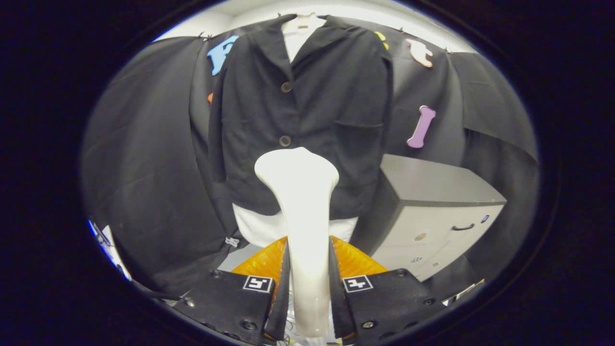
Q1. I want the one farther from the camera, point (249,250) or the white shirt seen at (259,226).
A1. Point (249,250).

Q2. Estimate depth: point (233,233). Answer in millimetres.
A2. 1274 mm.

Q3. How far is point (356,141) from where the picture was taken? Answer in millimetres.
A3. 288 mm.

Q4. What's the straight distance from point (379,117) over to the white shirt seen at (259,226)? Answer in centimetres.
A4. 41.7 cm.

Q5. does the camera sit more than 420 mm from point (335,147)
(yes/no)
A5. No.

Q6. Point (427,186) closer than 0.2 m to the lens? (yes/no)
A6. No.

